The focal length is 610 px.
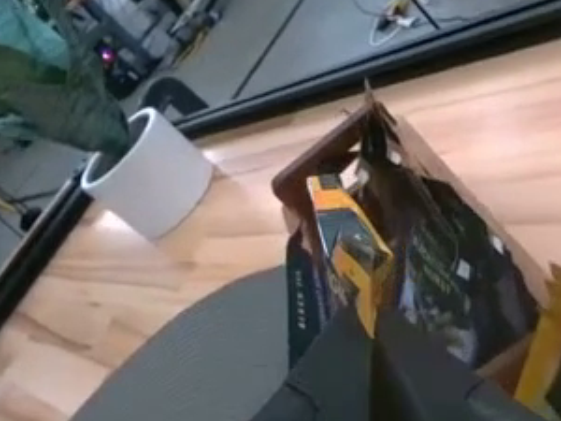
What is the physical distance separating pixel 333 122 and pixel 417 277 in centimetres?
26.5

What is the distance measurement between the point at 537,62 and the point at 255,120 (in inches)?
11.20

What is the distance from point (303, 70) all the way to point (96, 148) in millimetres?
2522

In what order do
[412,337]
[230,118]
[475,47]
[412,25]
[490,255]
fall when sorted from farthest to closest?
[412,25] > [230,118] > [475,47] > [490,255] > [412,337]

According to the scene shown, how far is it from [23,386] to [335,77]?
379mm

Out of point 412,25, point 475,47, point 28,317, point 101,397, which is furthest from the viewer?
point 412,25

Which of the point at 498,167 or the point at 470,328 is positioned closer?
the point at 470,328

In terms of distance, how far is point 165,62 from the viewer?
4900mm

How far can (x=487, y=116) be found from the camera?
0.339 metres

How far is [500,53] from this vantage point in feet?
1.205

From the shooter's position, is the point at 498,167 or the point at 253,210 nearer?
the point at 498,167

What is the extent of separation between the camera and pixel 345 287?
118 mm

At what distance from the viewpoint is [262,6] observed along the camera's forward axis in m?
4.109

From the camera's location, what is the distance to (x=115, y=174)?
50.3cm

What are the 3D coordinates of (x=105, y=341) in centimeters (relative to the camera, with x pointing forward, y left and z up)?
(48.4, 13.8, -10.4)

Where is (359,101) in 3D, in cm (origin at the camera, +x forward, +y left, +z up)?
(45.2, -6.0, 8.1)

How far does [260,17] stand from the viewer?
3987mm

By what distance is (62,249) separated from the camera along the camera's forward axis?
715mm

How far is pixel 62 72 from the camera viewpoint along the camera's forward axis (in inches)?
18.66

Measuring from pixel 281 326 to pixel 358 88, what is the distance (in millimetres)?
206

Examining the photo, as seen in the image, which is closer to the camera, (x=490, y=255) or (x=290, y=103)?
(x=490, y=255)

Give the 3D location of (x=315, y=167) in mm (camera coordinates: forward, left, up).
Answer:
(306, -18, 21)

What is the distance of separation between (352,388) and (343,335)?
0.017 metres
